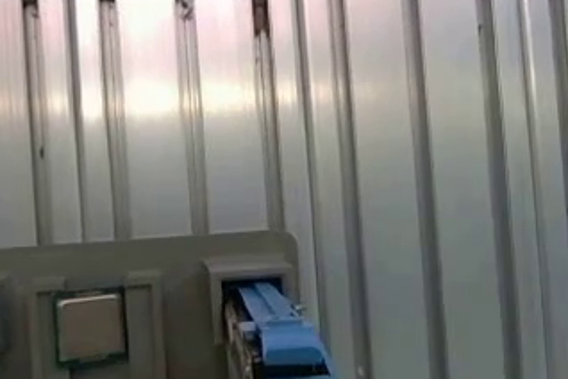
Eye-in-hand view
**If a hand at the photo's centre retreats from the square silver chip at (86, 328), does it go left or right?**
Right.

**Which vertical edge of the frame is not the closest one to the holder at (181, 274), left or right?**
Right.

